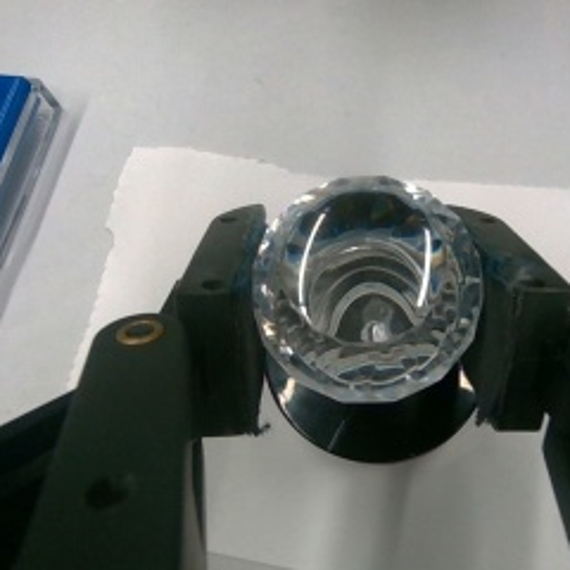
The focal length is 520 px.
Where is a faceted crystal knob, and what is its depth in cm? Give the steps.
Pixel: (366, 267)
Edges: (254, 297), (481, 282)
Span in pixels = sqrt((481 - 254)**2 + (297 - 282)**2) = 227 px
Actual span ~ 4.0 cm
Distance from the camera = focal length * actual span / span in pixels = 520 * 4.0 / 227 = 9.2 cm
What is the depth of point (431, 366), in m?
0.085
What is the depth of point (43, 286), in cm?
14.9
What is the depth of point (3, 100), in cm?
15.2
